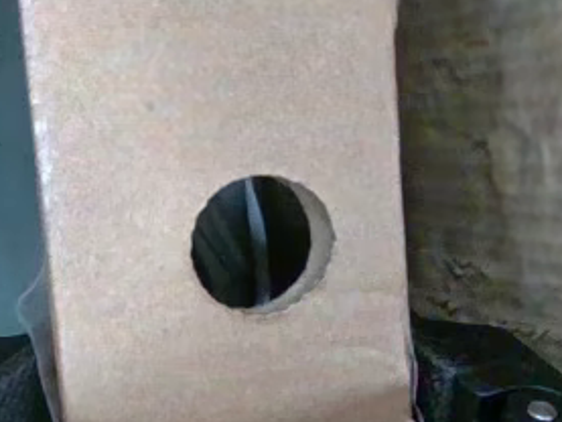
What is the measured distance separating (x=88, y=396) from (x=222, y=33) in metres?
0.052

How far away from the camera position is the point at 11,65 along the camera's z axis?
0.290 metres

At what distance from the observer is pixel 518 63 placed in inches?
5.75

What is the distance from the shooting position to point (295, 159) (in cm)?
12.1

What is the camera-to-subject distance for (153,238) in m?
0.117

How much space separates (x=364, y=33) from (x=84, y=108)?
3.9cm

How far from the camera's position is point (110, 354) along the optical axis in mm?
117

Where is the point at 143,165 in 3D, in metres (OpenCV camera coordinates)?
(-0.018, -0.006, 0.116)

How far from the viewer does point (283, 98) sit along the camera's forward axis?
0.120 meters

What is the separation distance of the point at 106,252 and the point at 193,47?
0.029 metres

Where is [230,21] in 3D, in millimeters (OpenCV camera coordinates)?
(-7, -25, 117)

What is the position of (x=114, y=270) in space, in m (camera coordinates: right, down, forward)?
(-0.022, 0.008, 0.116)

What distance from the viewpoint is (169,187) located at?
0.385 ft

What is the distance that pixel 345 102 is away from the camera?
0.401 feet

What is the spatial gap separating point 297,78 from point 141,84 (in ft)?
0.069

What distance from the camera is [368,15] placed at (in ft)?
0.401
